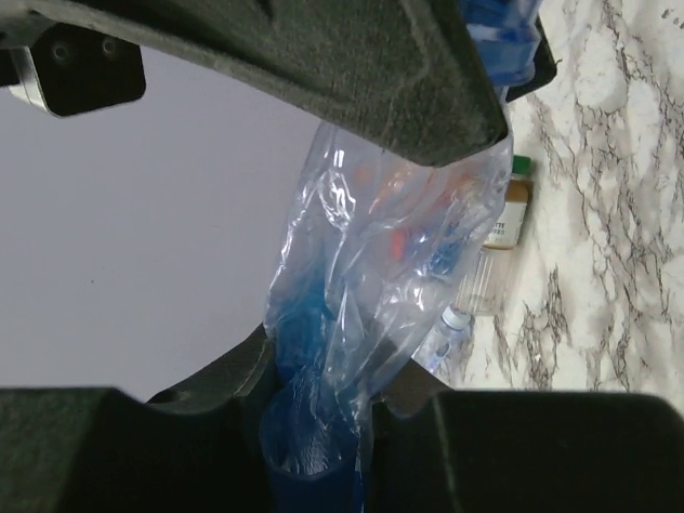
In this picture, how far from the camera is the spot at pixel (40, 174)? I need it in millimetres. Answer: approximately 590 millimetres
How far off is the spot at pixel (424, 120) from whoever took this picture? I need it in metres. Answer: approximately 0.060 metres
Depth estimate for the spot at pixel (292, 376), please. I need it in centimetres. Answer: approximately 10.2 centimetres
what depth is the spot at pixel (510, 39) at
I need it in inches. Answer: approximately 2.9 inches
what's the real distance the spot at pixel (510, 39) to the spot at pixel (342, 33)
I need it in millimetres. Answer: approximately 33 millimetres
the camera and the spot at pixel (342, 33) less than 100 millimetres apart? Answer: yes
